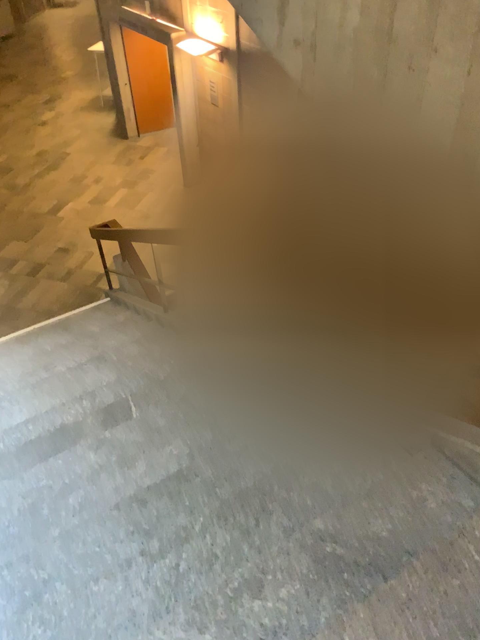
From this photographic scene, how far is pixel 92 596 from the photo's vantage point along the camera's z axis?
181 centimetres

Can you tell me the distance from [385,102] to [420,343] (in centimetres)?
86

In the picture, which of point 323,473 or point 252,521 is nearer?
point 252,521

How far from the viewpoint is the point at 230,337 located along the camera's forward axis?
3682 mm

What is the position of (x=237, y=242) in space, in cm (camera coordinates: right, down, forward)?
(-1, -38, 261)

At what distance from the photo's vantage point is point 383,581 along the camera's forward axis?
5.18ft

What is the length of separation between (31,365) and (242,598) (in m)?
3.44

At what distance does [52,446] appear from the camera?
9.75 ft

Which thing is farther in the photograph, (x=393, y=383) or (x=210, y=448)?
(x=210, y=448)

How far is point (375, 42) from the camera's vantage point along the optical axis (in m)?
1.76

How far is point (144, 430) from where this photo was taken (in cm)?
284

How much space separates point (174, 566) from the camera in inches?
72.0

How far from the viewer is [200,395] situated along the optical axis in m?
3.08

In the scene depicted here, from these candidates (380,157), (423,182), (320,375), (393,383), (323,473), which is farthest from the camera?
(320,375)

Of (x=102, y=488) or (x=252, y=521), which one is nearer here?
(x=252, y=521)

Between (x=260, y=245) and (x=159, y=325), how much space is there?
2247 mm

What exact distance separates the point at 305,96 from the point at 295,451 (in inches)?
58.8

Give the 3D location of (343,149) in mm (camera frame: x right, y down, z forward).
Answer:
(413, -682, 2126)

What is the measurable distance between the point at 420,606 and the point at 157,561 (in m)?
0.90

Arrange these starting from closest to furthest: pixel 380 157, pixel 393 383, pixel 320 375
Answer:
pixel 380 157 → pixel 393 383 → pixel 320 375

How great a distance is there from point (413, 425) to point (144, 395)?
175 centimetres

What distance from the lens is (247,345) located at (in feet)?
11.5

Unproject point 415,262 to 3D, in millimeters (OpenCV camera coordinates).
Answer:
(578, -188, 1747)
